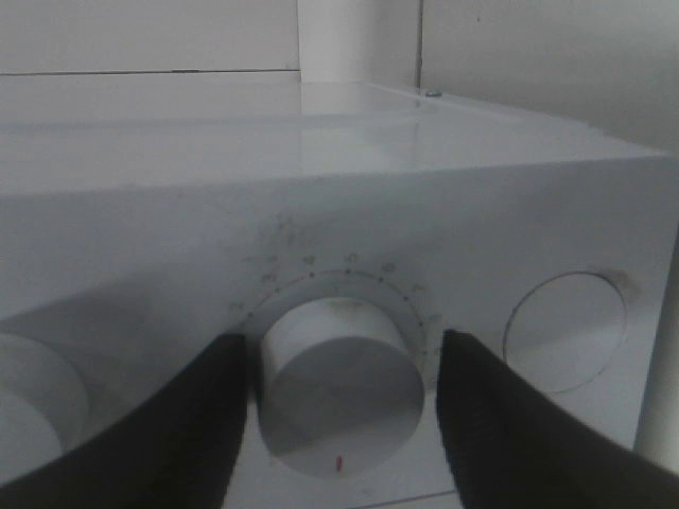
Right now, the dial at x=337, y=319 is 1.5 cm from the gripper tips.
